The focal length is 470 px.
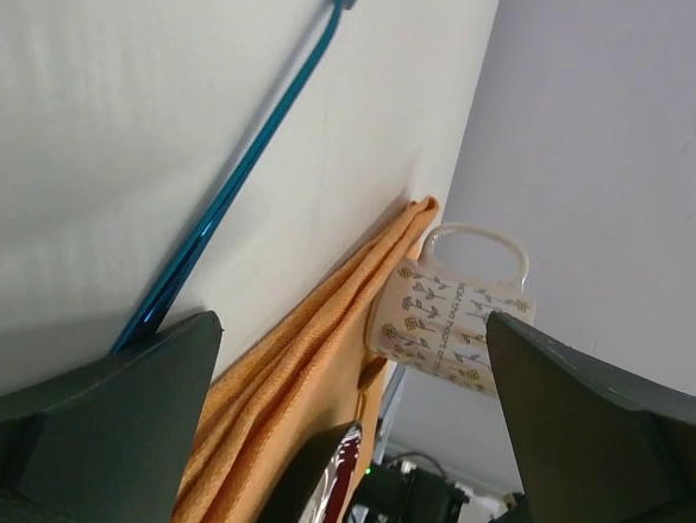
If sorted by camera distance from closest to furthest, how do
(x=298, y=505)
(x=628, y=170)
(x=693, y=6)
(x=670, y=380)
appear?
(x=298, y=505) < (x=693, y=6) < (x=628, y=170) < (x=670, y=380)

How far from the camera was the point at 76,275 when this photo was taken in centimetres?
9.9

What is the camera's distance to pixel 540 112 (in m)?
0.660

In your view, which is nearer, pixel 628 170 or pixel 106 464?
pixel 106 464

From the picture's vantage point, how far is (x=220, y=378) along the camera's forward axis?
17.9 centimetres

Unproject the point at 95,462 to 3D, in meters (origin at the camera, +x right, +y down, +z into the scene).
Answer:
(-0.045, 0.036, 0.082)

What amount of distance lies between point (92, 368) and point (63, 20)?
65 mm

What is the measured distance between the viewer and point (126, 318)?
0.119m

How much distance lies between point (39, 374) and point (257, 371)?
10.4 cm

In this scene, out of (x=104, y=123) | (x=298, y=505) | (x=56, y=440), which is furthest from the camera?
(x=298, y=505)

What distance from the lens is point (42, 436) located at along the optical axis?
2.68 inches

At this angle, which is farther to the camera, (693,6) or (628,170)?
(628,170)

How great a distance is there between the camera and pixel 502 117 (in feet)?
2.240

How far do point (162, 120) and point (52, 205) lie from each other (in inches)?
1.23

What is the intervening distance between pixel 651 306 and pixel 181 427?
0.772 metres

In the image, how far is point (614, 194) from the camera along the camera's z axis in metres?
0.664

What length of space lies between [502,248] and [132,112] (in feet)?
2.363

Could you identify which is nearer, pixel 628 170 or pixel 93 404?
pixel 93 404

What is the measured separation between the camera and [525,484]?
0.378 feet

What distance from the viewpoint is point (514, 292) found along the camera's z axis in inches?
13.84

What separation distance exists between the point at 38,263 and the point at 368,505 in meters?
0.640

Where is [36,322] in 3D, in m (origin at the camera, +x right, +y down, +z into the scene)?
(-0.063, 0.012, 0.093)

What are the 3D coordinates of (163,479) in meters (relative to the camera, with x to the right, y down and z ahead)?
(-0.044, 0.052, 0.110)
